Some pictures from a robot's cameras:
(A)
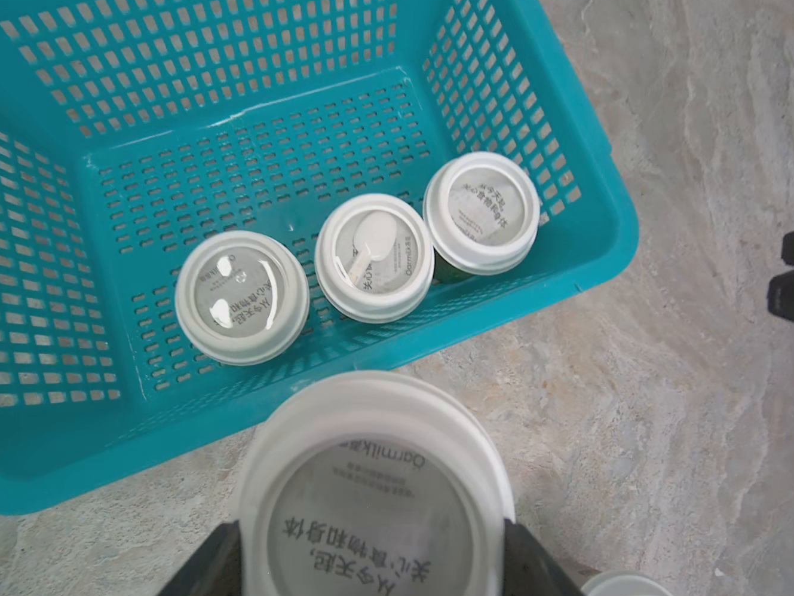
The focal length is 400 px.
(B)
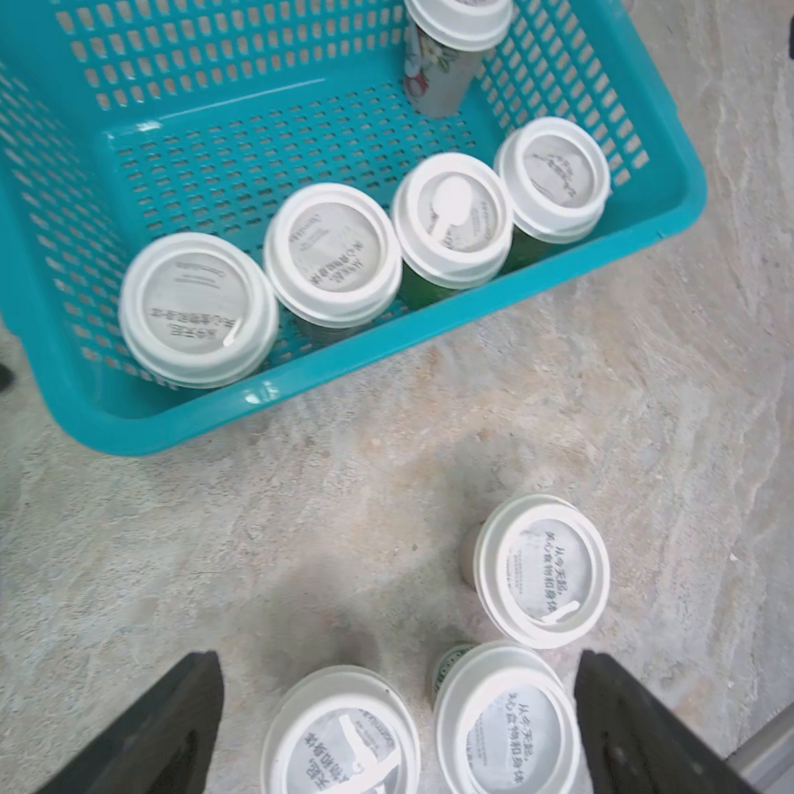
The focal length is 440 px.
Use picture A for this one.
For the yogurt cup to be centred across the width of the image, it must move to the right.
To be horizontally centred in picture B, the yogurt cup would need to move left.
